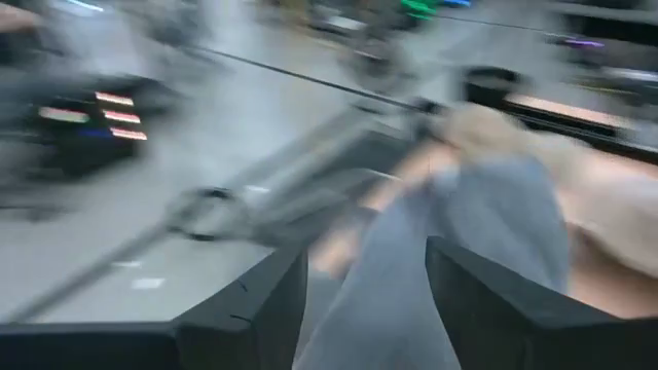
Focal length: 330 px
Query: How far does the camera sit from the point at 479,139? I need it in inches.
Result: about 18.9 in
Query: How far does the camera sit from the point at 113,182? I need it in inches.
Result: about 80.6 in
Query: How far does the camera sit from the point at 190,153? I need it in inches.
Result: about 90.4 in
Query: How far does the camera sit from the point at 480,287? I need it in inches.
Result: about 2.8 in
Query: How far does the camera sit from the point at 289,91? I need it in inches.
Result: about 122.9 in
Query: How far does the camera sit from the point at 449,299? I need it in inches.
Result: about 3.4 in
